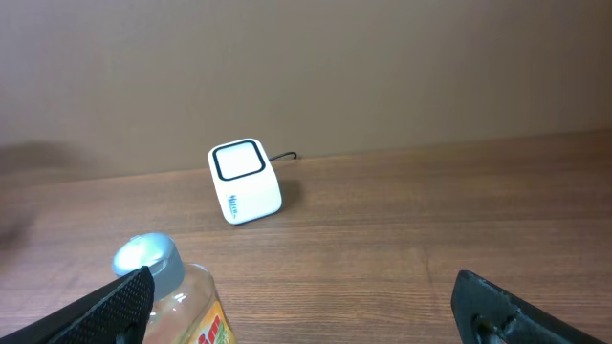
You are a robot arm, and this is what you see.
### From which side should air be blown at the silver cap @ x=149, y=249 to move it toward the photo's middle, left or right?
left

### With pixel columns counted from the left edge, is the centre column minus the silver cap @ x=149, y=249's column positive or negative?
positive

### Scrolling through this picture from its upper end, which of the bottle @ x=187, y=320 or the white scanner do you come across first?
the white scanner

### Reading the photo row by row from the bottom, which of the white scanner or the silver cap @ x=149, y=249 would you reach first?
the silver cap

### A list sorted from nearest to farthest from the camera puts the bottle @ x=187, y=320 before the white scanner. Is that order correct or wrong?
correct

